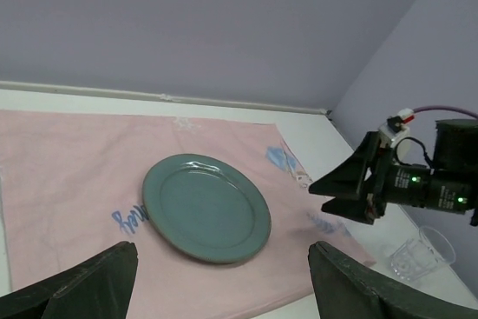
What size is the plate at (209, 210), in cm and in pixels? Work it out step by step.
Physical size: about 21.9 cm
Edge pixels: (145, 178), (267, 239)
Size in pixels = sqrt((267 - 145)^2 + (239 - 178)^2) = 136 px
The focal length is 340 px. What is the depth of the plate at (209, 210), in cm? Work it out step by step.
Depth = focal length * physical size / size in pixels = 340 * 21.9 / 136 = 54.7 cm
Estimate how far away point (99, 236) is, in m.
0.447
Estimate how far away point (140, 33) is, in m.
0.611
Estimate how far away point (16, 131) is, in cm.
50.0
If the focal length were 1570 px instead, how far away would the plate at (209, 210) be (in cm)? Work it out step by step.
Depth = focal length * physical size / size in pixels = 1570 * 21.9 / 136 = 252.8 cm
